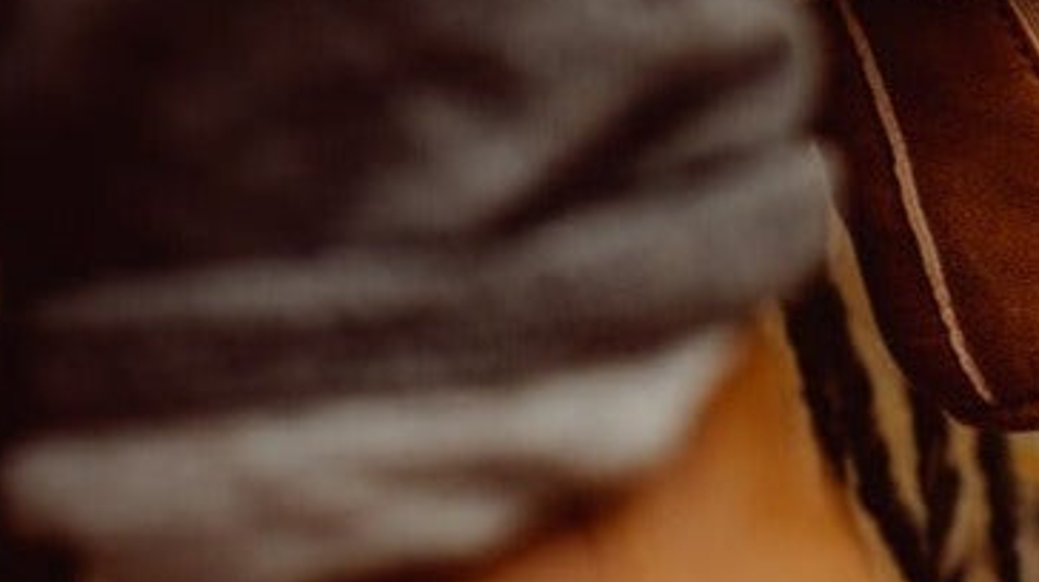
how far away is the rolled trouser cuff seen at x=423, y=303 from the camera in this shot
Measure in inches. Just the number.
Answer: 18.4
